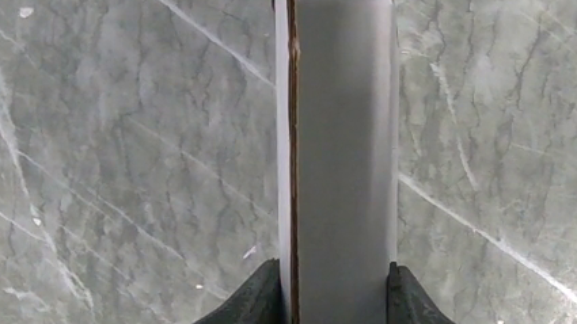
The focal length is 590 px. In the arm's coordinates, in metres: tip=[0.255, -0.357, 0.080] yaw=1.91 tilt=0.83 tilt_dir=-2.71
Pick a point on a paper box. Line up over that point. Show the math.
Paper box: pixel (330, 7)
Spot straight below the gripper: (339, 277)
Error right in the picture ≈ 0.001 m
Error up in the picture ≈ 0.062 m
Picture right, in the arm's axes = (cos(yaw), sin(yaw)) = (cos(1.91), sin(1.91)) = (-0.333, 0.943)
Picture up, in the arm's axes = (-sin(yaw), cos(yaw)) = (-0.943, -0.333)
Move = error right × picture right + error up × picture up = 0.001 × (-0.333, 0.943) + 0.062 × (-0.943, -0.333) = (-0.059, -0.020) m
Goal = tip + move = (0.255, -0.357) + (-0.059, -0.020) = (0.196, -0.377) m
Distance to move = √((-0.059)² + (-0.020)²) = 0.062 m
Lined up before moving (within 0.02 m)? 0.062 ≥ 0.02, so no
